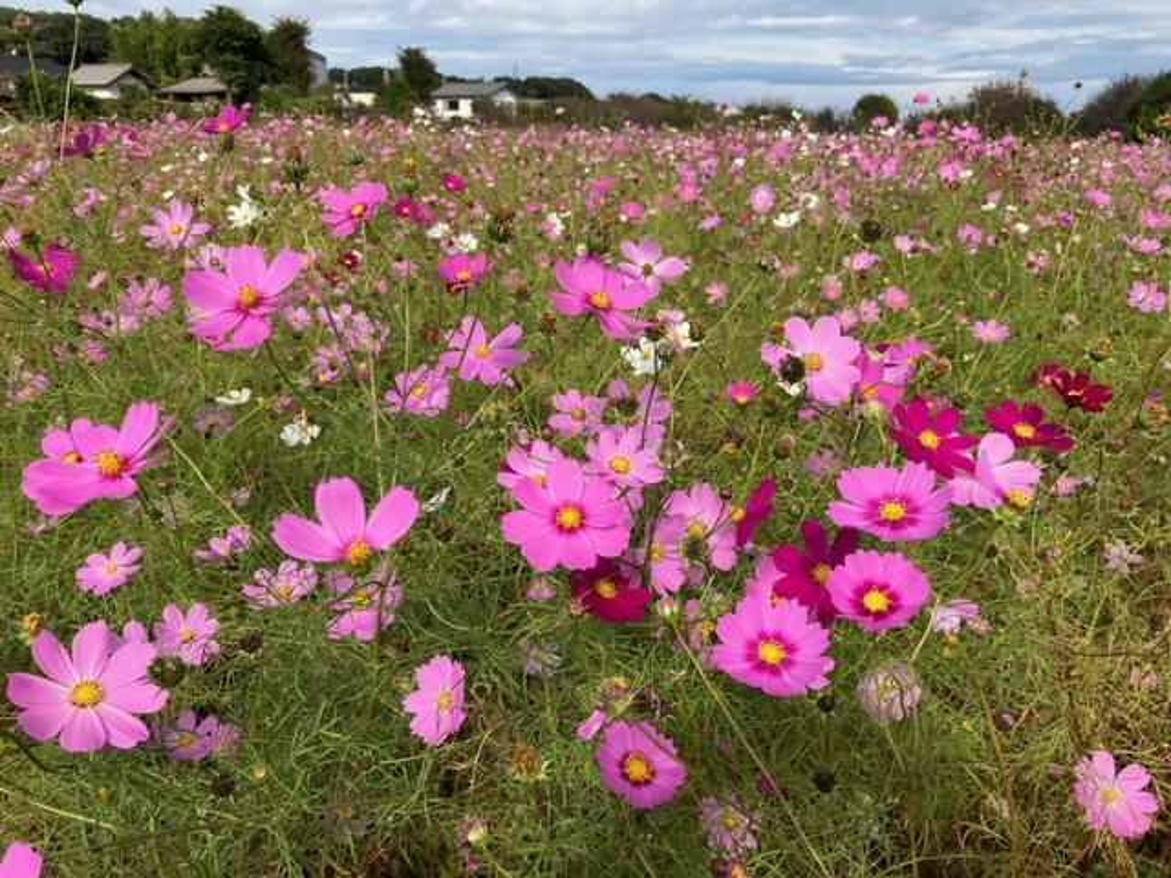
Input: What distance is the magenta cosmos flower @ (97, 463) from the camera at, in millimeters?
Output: It's roughly 576 mm from the lens.
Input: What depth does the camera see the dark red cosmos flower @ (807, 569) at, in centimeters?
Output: 58.0 cm, roughly.
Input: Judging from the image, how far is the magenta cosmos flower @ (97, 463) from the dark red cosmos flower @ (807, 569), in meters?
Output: 0.384 m
